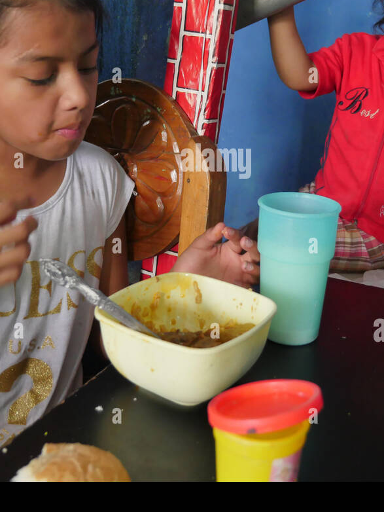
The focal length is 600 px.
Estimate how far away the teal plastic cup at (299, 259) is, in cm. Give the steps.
Opposite edges: (299, 193), (296, 345)
True size parallel to the image plane ≈ 20.4 cm
Size in the image = √((299 − 296)² + (345 − 193)²) = 152 px
Distance = focal length × true size ÷ size in the image = 600 × 20.4 ÷ 152 = 80.5 cm
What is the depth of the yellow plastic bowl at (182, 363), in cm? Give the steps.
Opposite edges: (94, 311), (276, 311)
True size parallel to the image plane ≈ 19.1 cm
Size in the image = 276 − 94 = 182 px
Distance = focal length × true size ÷ size in the image = 600 × 19.1 ÷ 182 = 63.0 cm
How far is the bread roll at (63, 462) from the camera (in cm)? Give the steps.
Opposite edges: (10, 479), (130, 479)
True size parallel to the image plane ≈ 9.8 cm
Size in the image = 130 − 10 = 120 px
Distance = focal length × true size ÷ size in the image = 600 × 9.8 ÷ 120 = 49.0 cm
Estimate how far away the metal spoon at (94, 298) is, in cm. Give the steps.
Opposite edges: (39, 261), (160, 338)
True size parallel to the image plane ≈ 16.6 cm
Size in the image = √((160 − 39)² + (338 − 261)²) = 143 px
Distance = focal length × true size ÷ size in the image = 600 × 16.6 ÷ 143 = 69.7 cm
